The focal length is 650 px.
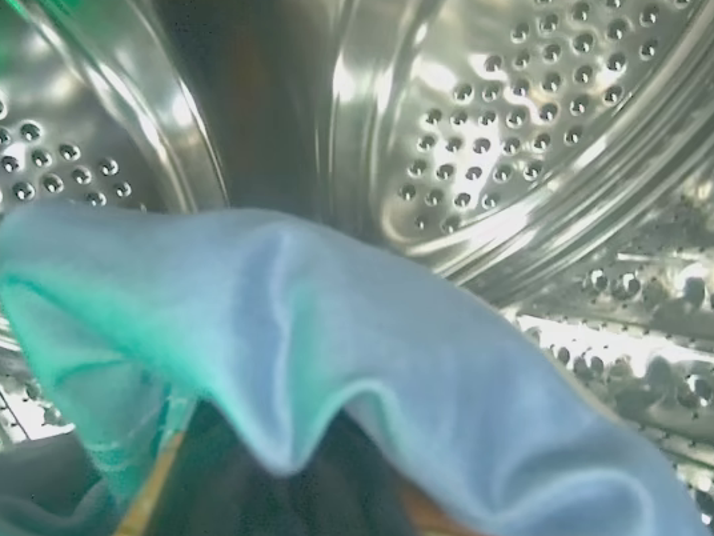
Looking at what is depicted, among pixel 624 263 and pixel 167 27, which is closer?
pixel 167 27

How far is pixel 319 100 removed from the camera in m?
0.288

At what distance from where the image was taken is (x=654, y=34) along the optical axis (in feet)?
1.042

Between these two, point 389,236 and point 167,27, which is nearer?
point 167,27

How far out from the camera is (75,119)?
278 millimetres

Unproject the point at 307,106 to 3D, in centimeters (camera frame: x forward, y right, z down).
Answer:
(28.8, -2.2, -7.2)

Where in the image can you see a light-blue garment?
(349, 346)

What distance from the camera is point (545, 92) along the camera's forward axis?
1.071 ft

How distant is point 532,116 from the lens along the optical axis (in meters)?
0.333

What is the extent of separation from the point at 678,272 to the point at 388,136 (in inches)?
6.01

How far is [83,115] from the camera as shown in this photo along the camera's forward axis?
277 millimetres

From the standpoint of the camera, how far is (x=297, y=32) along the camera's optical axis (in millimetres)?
267

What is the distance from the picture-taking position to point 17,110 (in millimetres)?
273

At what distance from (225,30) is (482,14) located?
116 millimetres

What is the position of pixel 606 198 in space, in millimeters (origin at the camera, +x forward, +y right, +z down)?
(357, 133, -37)

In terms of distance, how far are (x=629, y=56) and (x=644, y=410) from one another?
0.550 ft

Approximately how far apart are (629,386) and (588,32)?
167 millimetres
